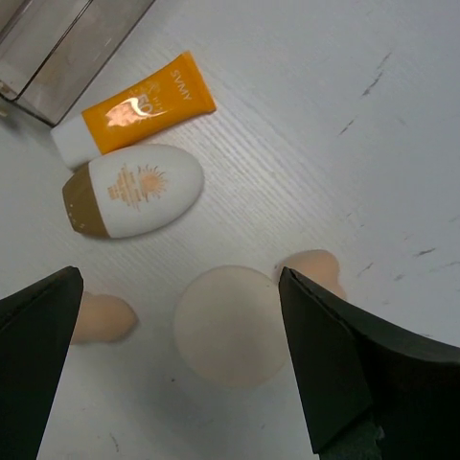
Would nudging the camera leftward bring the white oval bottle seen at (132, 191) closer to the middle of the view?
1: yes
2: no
1
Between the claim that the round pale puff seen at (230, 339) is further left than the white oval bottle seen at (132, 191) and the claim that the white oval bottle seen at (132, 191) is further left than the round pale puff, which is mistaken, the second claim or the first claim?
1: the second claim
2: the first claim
2
